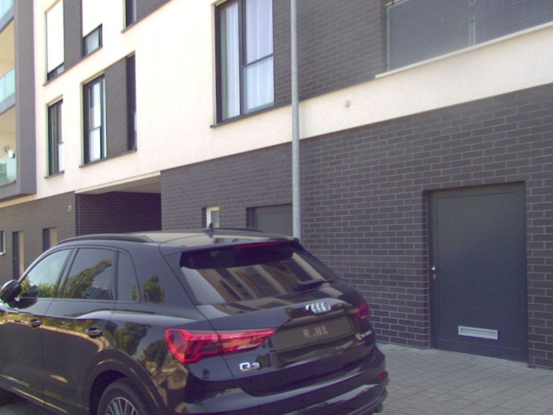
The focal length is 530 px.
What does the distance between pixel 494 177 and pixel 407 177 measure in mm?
1077

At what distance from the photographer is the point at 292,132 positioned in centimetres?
869

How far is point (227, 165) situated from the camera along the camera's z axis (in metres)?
9.77

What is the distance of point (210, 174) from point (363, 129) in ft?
11.2

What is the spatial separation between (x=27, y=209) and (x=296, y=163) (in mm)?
12434

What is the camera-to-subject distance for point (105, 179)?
1310cm

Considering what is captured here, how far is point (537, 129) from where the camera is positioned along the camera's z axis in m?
6.31

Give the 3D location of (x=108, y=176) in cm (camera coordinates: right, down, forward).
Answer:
(-425, -79, 1300)

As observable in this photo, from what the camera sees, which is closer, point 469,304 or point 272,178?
point 469,304

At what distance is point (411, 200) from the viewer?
723cm

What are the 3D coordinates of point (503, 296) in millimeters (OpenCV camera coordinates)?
(2585, 1014, 6597)

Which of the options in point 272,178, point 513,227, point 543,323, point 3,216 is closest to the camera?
point 543,323

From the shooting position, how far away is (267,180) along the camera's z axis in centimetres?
911

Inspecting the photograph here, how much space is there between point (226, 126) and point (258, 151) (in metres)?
0.94

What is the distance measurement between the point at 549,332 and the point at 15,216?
17.2 metres

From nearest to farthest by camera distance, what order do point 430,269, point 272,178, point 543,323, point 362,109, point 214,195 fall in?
point 543,323 → point 430,269 → point 362,109 → point 272,178 → point 214,195

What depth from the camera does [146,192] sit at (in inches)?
624

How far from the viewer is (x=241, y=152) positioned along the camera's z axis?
9.59 m

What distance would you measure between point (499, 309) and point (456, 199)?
1.36m

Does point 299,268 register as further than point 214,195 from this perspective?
No

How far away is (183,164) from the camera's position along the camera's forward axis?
10818mm

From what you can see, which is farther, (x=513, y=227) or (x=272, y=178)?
(x=272, y=178)

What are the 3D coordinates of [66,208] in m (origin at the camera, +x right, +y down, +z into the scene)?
(-6.14, -0.01, 14.80)
